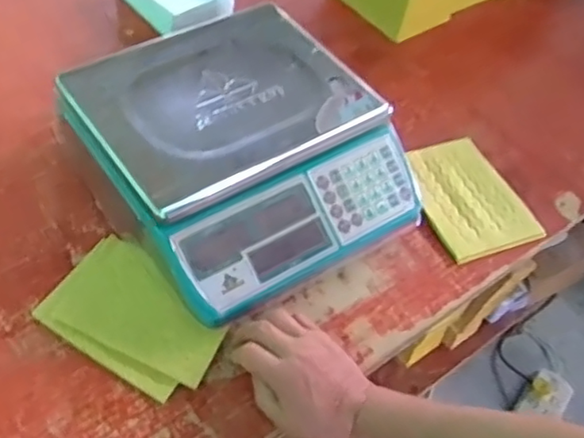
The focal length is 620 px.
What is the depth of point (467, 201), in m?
0.728
